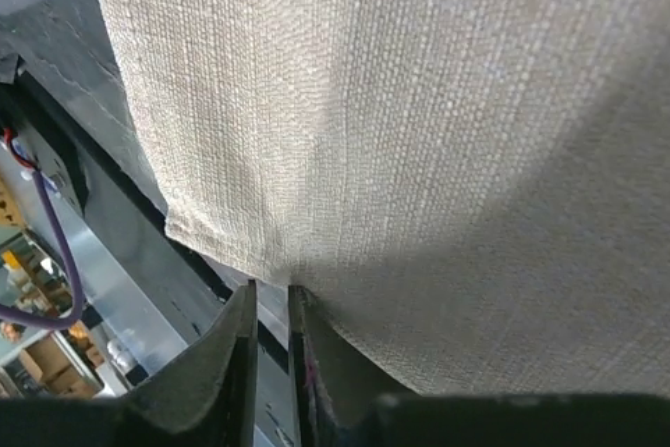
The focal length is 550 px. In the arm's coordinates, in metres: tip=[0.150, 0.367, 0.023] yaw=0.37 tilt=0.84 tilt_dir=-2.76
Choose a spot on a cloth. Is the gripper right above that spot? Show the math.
Cloth: at (432, 106)
Going straight down, the gripper lands at: (285, 289)
Gap right in the picture ≈ 0.028 m
Gap up in the picture ≈ 0.077 m
Picture right, in the arm's axes = (cos(yaw), sin(yaw)) = (cos(0.37), sin(0.37)) = (0.932, 0.362)
Picture up, in the arm's axes = (-sin(yaw), cos(yaw)) = (-0.362, 0.932)
Move = gap right * picture right + gap up * picture up = 0.028 * (0.932, 0.362) + 0.077 * (-0.362, 0.932) = (-0.002, 0.082) m
Goal = tip + move = (0.150, 0.367) + (-0.002, 0.082) = (0.148, 0.449) m
Length of the move = sqrt((-0.002)^2 + 0.082^2) = 0.082 m
Lined up (within 0.02 m)? 0.082 >= 0.02, so no
